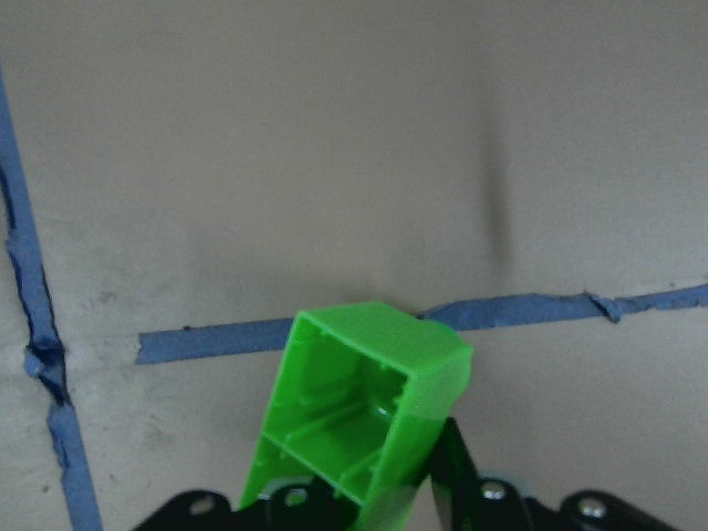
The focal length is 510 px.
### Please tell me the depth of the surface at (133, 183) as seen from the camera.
15.2 cm.

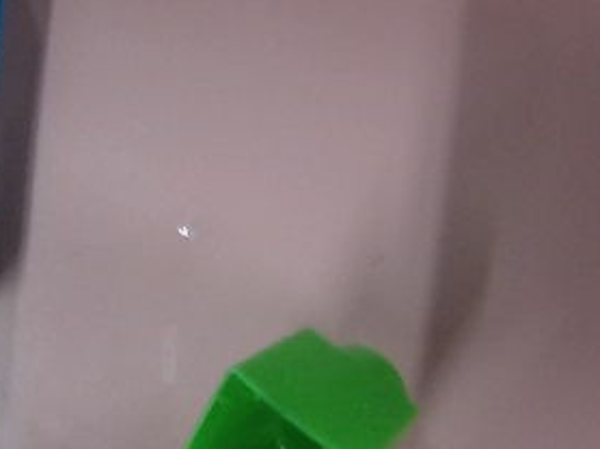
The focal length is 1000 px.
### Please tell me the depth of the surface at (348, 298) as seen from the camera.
26.2 cm.

